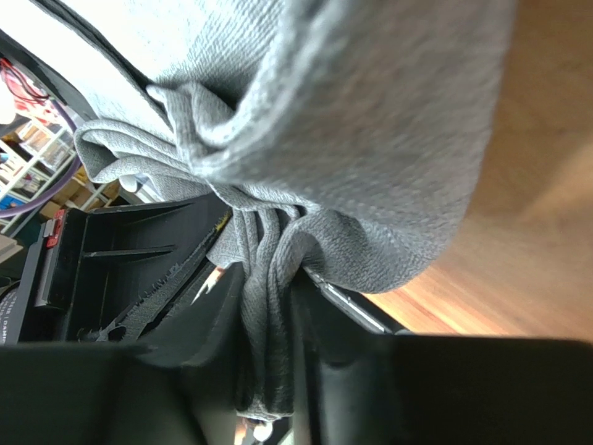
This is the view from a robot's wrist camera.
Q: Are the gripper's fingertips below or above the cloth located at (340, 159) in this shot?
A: The gripper's fingertips appear below the cloth located at (340, 159) in the shot.
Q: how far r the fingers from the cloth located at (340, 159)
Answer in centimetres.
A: The cloth located at (340, 159) lies roughly 7.7 cm from the fingertips.
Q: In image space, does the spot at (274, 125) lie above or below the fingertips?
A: The spot at (274, 125) appears above the fingertips in the shot.
